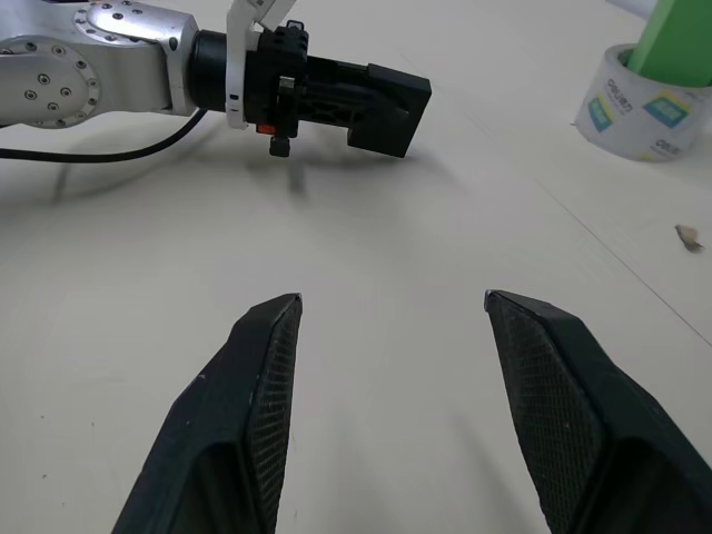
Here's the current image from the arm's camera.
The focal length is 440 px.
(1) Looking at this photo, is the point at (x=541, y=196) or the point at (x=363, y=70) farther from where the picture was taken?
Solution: the point at (x=541, y=196)
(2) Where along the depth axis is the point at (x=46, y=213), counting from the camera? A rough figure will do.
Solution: approx. 26 centimetres
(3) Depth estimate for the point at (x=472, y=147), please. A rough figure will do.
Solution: approx. 35 centimetres
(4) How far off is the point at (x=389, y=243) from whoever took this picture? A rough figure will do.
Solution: approx. 27 centimetres
